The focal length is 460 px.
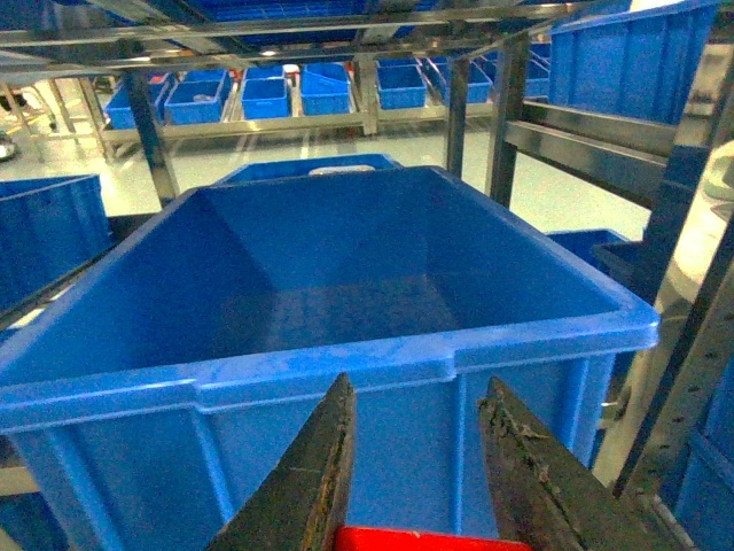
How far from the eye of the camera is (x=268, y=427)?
23.1 cm

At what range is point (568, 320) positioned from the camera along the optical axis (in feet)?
0.78

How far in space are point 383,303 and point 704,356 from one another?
381 millimetres

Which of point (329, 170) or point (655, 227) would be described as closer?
point (655, 227)

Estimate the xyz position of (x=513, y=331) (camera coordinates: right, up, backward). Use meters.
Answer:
(0.068, -0.023, -0.230)

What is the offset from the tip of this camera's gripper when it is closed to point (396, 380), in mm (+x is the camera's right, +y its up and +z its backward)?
(-1, -21, -113)

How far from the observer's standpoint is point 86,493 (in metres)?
0.24

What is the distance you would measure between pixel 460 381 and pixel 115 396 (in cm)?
16.2

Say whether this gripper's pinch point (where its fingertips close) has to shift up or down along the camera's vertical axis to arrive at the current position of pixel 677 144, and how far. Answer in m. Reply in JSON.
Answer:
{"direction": "up", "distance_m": 0.135}

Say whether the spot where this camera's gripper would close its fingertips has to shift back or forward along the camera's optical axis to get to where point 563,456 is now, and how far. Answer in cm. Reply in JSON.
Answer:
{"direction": "back", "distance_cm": 2.7}

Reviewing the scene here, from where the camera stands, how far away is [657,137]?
1.940 feet

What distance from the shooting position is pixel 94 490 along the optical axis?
24.1 centimetres

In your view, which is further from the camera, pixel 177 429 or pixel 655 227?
pixel 655 227

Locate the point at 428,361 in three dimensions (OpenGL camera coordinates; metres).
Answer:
(0.023, -0.035, -0.213)

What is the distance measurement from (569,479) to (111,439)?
0.23 meters

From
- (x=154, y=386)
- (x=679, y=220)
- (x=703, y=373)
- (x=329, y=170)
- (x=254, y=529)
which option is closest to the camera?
(x=254, y=529)

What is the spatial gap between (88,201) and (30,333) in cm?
85.9

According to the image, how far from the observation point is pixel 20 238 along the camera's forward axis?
2.506 feet

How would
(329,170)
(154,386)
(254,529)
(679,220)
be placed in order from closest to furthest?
(254,529), (154,386), (679,220), (329,170)

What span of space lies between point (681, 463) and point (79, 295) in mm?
761

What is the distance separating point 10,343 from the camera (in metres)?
0.25

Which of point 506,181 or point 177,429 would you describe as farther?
point 506,181

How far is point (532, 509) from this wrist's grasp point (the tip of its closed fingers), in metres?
0.03

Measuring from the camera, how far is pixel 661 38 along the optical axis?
2.229 feet

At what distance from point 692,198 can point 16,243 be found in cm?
93.2

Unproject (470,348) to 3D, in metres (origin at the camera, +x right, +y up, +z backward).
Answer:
(0.044, -0.030, -0.219)

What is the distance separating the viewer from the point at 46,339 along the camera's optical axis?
0.858 feet
